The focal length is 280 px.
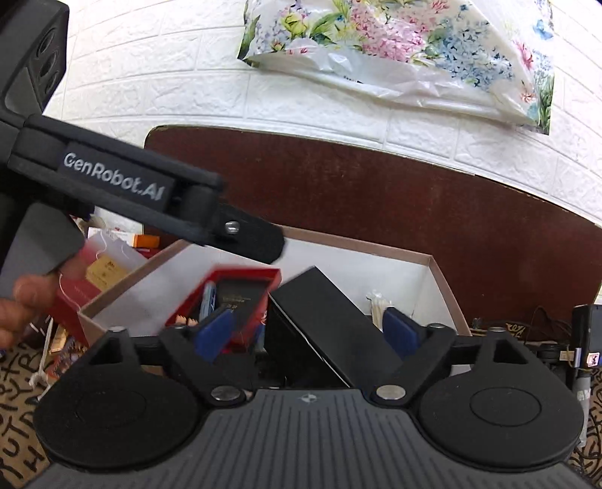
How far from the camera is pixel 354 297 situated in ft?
1.27

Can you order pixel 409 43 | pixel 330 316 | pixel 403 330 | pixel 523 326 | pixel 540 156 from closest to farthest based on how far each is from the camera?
1. pixel 403 330
2. pixel 330 316
3. pixel 409 43
4. pixel 540 156
5. pixel 523 326

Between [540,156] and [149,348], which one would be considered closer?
[149,348]

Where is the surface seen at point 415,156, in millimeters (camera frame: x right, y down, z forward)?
(147, -120, 354)

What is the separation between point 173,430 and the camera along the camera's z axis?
0.138ft

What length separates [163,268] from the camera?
261 millimetres

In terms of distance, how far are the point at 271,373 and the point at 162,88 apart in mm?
444

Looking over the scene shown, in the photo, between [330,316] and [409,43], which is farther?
[409,43]

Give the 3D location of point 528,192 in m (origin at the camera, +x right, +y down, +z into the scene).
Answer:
(0.343, -0.083, 0.337)

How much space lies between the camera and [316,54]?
0.30 metres

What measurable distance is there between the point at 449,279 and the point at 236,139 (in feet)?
1.17

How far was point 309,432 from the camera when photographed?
0.05 metres

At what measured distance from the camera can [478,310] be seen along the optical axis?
0.37 meters

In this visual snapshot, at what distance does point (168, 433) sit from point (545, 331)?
0.56 metres

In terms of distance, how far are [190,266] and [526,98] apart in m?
0.48

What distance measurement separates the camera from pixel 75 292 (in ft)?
0.66

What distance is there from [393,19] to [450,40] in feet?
0.25

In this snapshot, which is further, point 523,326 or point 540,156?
point 523,326

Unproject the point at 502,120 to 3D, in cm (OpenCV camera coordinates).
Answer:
(27.0, -17.4, 29.9)

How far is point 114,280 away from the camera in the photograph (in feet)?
0.81

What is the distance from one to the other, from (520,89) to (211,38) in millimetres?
446

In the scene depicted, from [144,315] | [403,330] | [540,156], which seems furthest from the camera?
[540,156]

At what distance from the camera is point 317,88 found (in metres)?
0.34
